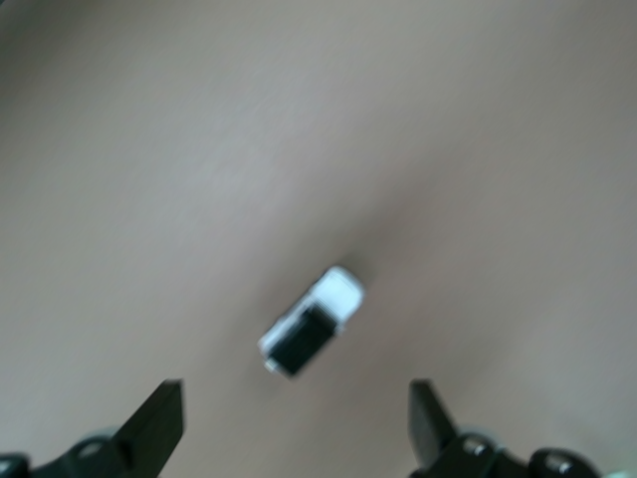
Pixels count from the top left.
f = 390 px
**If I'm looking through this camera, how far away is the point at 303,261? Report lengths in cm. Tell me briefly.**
The camera is 44.6 cm from the point at 303,261.

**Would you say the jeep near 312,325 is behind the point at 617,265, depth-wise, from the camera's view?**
nope

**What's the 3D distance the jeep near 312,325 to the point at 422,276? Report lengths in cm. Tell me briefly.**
They're about 15.0 cm apart.

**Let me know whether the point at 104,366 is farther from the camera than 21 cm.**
yep

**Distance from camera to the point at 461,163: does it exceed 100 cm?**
nope

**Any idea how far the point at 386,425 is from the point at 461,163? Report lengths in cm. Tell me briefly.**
My estimate is 33.6 cm.

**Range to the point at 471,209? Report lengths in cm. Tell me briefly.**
Maybe 46.1 cm.

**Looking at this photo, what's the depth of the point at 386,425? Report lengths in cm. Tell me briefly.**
About 48.6 cm from the camera.

